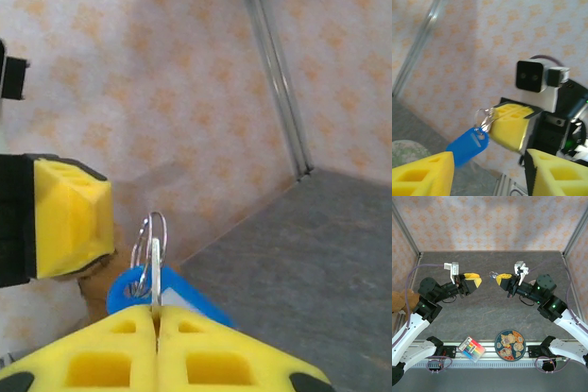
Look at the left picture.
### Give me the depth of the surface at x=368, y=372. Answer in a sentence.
It's 508 mm away.

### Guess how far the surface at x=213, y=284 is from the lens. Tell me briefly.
Looks like 722 mm.

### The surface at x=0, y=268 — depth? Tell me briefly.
Roughly 201 mm.

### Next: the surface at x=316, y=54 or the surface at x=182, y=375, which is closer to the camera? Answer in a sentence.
That would be the surface at x=182, y=375.

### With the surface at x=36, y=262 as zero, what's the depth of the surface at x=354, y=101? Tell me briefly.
578 mm behind.

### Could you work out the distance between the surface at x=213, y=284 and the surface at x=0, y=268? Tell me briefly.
approx 549 mm

